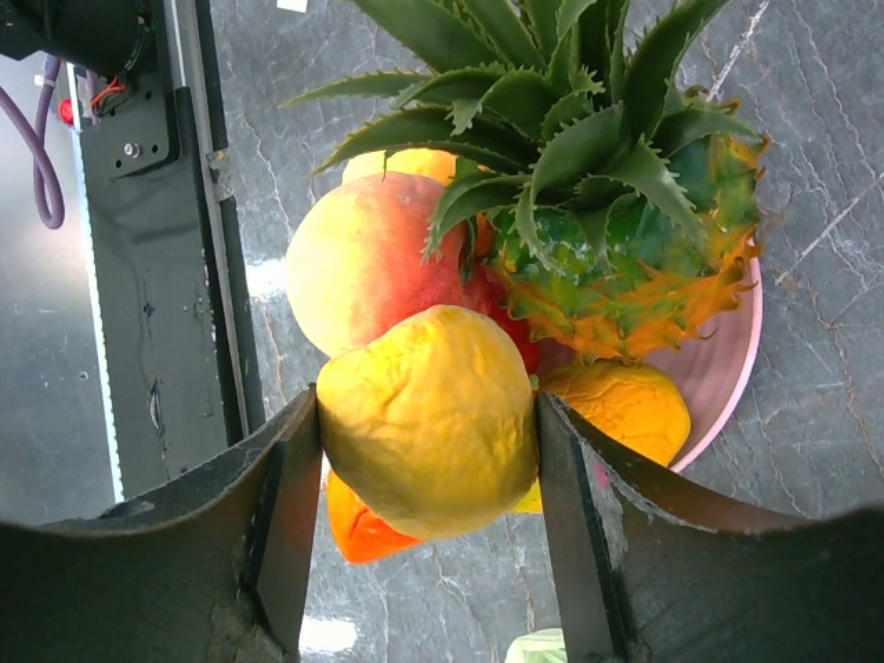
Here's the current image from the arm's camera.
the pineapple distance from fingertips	7.2 centimeters
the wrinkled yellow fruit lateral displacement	left by 0.1 centimeters
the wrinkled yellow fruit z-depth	12.3 centimeters
